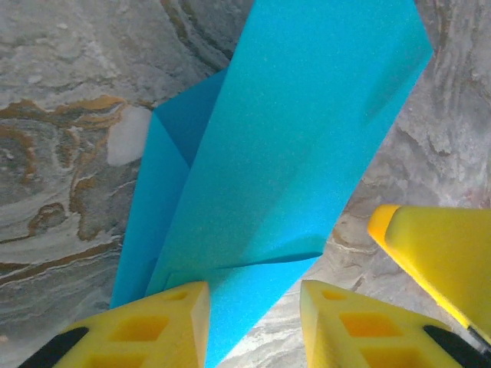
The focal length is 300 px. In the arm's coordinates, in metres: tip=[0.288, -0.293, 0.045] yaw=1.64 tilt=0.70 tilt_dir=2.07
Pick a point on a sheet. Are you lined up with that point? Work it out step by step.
Sheet: at (291, 138)
Spot straight below the gripper: (241, 288)
Error right in the picture ≈ 0.010 m
Error up in the picture ≈ 0.048 m
Picture right, in the arm's axes = (cos(yaw), sin(yaw)) = (cos(1.64), sin(1.64)) = (-0.069, 0.998)
Picture up, in the arm's axes = (-sin(yaw), cos(yaw)) = (-0.998, -0.069)
Move = error right × picture right + error up × picture up = 0.010 × (-0.069, 0.998) + 0.048 × (-0.998, -0.069) = (-0.049, 0.007) m
New position = tip + move = (0.288, -0.293) + (-0.049, 0.007) = (0.239, -0.286) m
Length of the move = √((-0.049)² + 0.007²) = 0.049 m
Lined up (within 0.02 m)? 0.049 ≥ 0.02, so no
